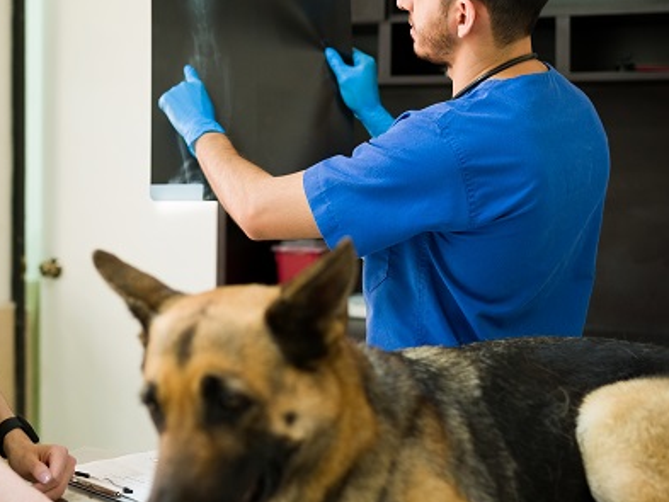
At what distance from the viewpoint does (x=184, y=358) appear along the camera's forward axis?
1.13 meters

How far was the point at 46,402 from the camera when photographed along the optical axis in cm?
459

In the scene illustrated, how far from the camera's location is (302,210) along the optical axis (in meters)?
1.83

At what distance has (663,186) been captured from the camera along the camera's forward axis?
145 inches

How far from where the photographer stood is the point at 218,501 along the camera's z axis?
108cm

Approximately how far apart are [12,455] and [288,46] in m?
0.79

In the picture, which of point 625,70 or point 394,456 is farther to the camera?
point 625,70

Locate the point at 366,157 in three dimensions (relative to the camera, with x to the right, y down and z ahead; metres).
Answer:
(0.04, -0.13, 1.79)

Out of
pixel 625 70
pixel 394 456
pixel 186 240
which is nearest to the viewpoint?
pixel 394 456

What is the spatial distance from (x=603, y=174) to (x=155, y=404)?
98 cm

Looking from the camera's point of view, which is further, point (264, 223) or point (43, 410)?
point (43, 410)

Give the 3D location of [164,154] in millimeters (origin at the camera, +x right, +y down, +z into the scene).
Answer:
(-273, -156, 2044)

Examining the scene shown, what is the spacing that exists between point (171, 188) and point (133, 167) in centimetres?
239

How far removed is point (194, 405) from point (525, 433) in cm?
43

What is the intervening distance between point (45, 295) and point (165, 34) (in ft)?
8.81

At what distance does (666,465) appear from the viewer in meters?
1.37

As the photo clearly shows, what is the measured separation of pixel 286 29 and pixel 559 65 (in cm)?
158

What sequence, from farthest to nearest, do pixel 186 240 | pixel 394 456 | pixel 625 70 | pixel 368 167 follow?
pixel 186 240
pixel 625 70
pixel 368 167
pixel 394 456

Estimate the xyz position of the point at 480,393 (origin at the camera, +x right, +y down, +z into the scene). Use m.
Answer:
(0.16, 0.16, 1.41)

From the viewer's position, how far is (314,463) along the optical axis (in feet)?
3.91

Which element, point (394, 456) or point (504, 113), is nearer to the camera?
point (394, 456)

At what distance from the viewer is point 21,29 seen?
4.47 m

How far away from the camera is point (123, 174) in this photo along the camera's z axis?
439 cm
